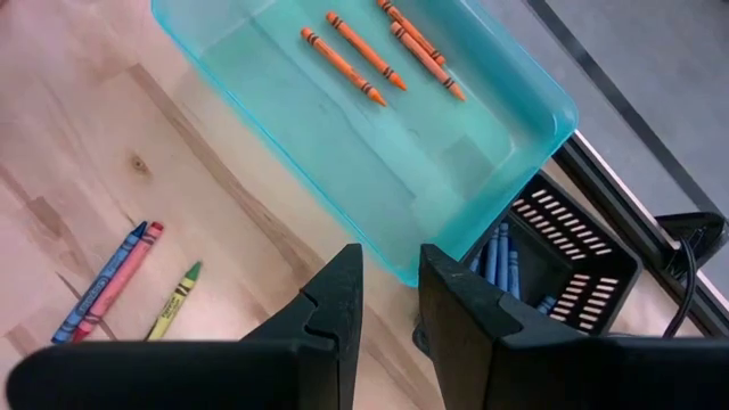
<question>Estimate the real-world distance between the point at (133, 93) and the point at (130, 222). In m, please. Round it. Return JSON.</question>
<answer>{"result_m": 0.10}</answer>
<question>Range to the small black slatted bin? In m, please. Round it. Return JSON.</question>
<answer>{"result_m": 0.31}</answer>
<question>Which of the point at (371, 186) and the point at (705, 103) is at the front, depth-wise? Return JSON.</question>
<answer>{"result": "point at (371, 186)"}</answer>
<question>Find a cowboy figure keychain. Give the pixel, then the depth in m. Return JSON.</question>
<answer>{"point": null, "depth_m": null}</answer>
